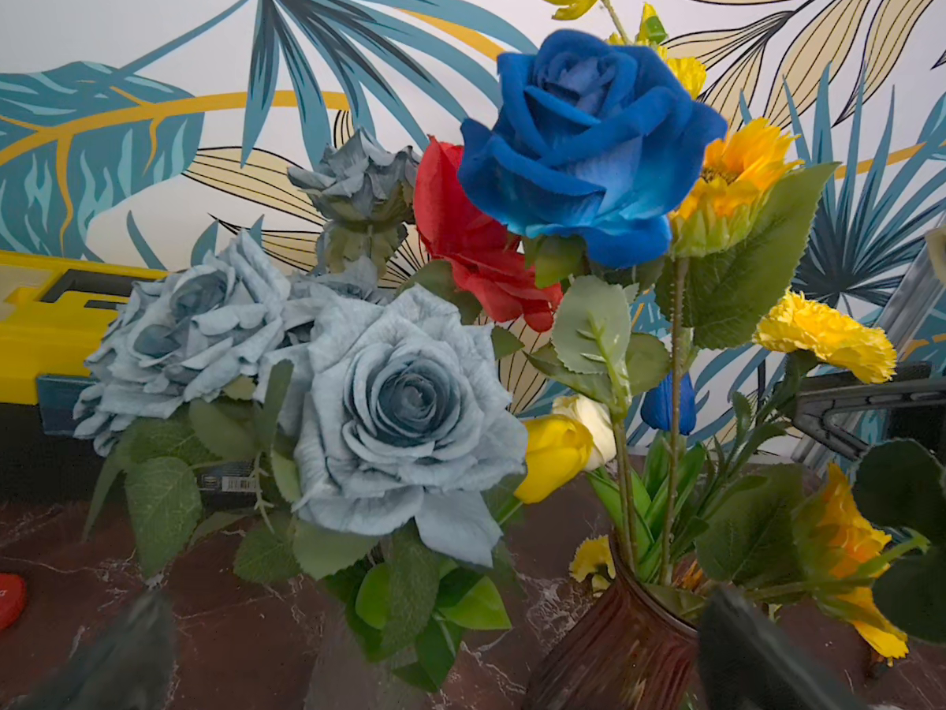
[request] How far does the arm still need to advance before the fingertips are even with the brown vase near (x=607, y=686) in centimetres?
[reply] Approx. 15 centimeters.
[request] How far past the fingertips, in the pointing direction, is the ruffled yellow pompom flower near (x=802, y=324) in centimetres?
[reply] Roughly 19 centimeters ahead of the tips.
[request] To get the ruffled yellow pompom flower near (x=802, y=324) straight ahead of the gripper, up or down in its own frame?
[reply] Move the gripper down.
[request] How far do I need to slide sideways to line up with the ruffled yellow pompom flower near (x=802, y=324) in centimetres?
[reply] That's 20 centimeters right.
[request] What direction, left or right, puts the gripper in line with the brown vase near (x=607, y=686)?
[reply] I'd say right.
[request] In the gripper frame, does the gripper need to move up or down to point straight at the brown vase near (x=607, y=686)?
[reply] Go down.
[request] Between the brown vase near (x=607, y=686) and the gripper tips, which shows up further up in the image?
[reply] The gripper tips are further up in the image.
